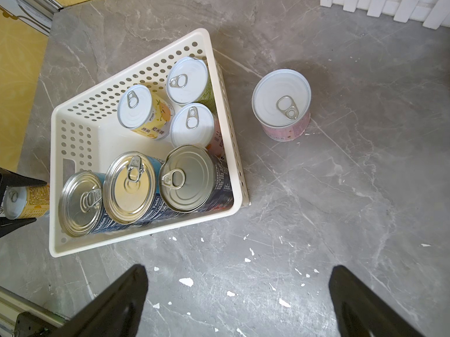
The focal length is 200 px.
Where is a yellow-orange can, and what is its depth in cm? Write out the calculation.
Location: (29, 200)
Edges: (25, 186), (27, 218)
Span in pixels = √((27 - 25)² + (218 - 186)²) = 32 px
Actual span ≈ 6.3 cm
Distance from the camera = focal length · actual span / span in pixels = 200 · 6.3 / 32 = 39.4 cm
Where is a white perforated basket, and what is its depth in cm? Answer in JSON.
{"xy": [144, 229], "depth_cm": 27.0}
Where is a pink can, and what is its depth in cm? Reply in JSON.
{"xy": [281, 104], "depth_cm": 25.4}
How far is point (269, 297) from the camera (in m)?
0.28
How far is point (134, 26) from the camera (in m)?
0.47
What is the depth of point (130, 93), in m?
0.35
